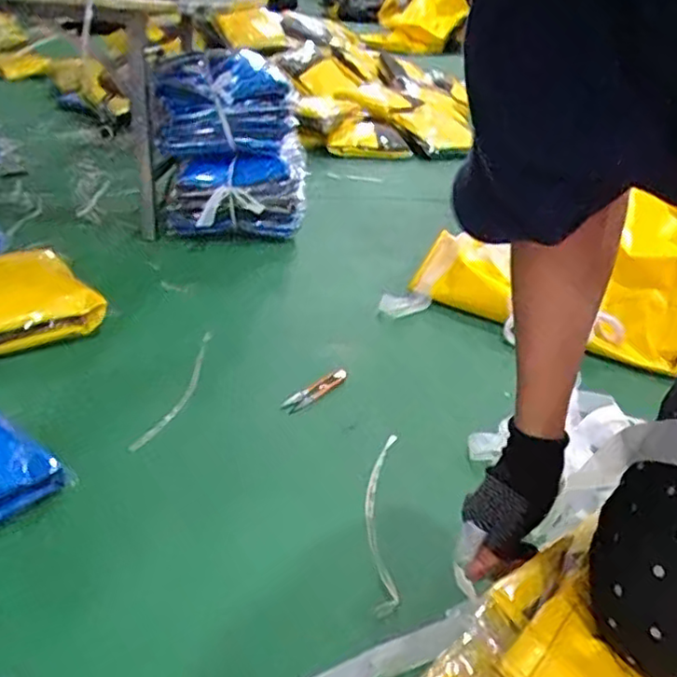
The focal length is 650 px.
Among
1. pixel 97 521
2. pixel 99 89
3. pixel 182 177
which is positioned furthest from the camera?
pixel 99 89

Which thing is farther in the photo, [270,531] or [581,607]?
[270,531]

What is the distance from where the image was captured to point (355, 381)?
0.946 m

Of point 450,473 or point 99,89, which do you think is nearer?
point 450,473

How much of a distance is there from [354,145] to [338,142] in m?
0.065

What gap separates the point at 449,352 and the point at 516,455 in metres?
0.542

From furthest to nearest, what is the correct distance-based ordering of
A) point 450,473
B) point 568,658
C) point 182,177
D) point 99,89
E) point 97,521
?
point 99,89 → point 182,177 → point 450,473 → point 97,521 → point 568,658

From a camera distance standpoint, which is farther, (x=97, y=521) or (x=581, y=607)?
(x=97, y=521)

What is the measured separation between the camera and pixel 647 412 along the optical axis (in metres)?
1.025

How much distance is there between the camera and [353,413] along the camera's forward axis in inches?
34.84

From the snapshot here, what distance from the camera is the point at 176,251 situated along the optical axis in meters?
1.222

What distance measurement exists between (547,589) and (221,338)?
0.730 metres

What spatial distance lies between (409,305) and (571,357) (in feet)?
2.276

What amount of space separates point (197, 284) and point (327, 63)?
1876 mm

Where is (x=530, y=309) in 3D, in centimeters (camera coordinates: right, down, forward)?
(14.1, -2.2, 47.6)

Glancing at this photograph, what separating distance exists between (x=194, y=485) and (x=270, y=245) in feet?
2.323

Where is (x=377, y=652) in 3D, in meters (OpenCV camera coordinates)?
(0.034, 0.279, 0.575)

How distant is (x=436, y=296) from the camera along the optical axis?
1.197 metres

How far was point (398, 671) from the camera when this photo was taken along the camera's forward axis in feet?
1.830

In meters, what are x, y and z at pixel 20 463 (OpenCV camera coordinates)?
(-0.342, 0.135, 0.694)

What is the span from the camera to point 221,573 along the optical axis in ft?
2.276

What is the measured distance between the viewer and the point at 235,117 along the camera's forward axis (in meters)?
1.325

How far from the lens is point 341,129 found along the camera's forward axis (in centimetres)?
232.0
